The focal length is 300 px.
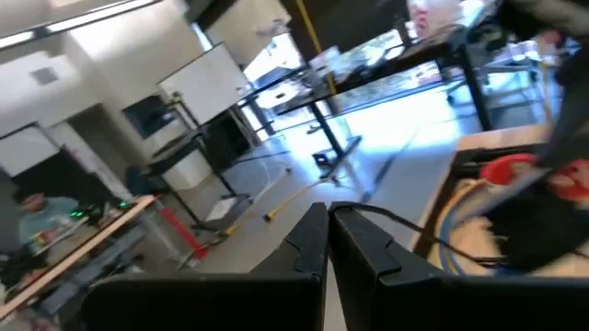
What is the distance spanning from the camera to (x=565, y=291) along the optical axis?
3.3cm

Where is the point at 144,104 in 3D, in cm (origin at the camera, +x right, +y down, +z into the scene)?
(-141.4, -59.2, 272.8)

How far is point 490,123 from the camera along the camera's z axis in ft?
6.871

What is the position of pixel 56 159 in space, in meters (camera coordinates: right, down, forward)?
(-2.389, -0.089, 2.919)

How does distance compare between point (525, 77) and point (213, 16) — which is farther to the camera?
point (213, 16)

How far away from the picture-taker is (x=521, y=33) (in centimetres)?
20.3

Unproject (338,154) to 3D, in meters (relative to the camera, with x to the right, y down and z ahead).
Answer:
(0.422, -0.149, 3.071)

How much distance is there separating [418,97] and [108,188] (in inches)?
136.51

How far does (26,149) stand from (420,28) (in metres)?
3.571

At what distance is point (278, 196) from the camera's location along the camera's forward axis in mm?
3093

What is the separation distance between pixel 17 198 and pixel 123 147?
1.123 meters

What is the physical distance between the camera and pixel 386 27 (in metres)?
2.998

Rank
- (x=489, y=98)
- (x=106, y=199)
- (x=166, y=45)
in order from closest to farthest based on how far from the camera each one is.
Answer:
(x=489, y=98), (x=106, y=199), (x=166, y=45)

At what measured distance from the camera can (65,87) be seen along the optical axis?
3453 millimetres

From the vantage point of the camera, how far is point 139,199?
261.5cm

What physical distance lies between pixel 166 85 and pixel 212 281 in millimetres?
4185

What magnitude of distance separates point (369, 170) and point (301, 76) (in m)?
1.054

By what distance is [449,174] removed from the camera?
61.7 centimetres

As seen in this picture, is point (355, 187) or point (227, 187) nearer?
point (355, 187)

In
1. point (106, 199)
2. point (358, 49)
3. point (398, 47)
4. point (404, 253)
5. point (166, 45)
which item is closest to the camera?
point (404, 253)

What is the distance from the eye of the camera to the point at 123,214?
2.433m

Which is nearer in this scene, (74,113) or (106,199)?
(106,199)

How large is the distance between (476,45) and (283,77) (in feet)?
7.370
